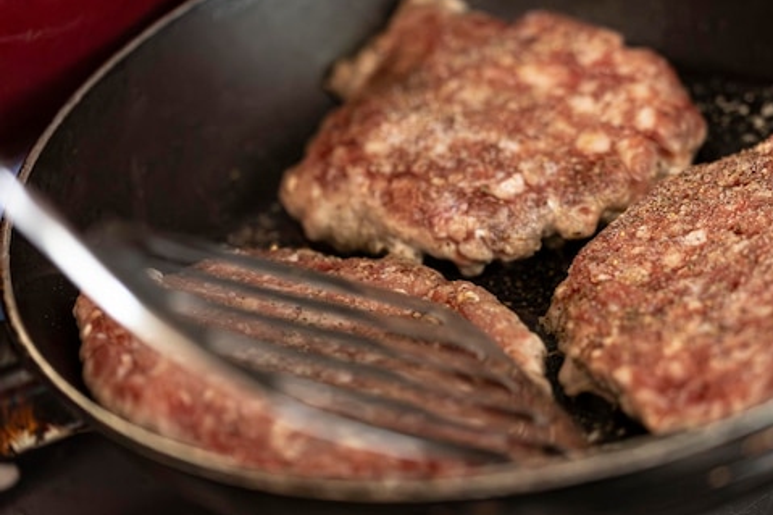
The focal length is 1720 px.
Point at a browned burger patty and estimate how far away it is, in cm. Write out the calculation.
Location: (259, 420)
Edge pixels: (94, 391), (539, 372)
Span in pixels = sqrt((539 - 94)^2 + (391 - 372)^2) = 445 px
Actual span ≈ 11.0 cm
Distance = focal length * actual span / span in pixels = 1720 * 11.0 / 445 = 42.5 cm
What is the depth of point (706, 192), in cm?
47.3
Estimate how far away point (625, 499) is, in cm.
37.1
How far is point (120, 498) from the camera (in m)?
0.512
